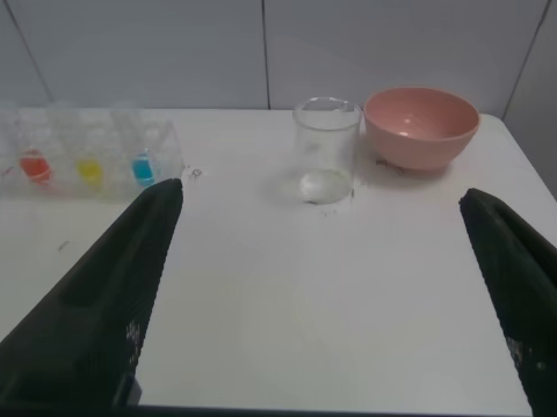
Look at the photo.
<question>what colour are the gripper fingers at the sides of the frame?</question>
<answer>The gripper fingers are black.</answer>
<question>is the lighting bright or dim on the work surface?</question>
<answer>Bright enough to see clearly</answer>
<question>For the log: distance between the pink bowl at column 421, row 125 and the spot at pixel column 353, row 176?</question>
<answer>About 5.7 inches.</answer>
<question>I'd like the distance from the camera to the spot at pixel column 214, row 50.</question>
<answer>About 23.8 inches.</answer>
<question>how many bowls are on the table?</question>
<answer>Just one</answer>
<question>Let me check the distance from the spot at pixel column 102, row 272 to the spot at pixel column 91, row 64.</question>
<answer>About 26.6 inches.</answer>
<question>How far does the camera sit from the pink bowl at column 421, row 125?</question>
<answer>About 21.6 inches.</answer>
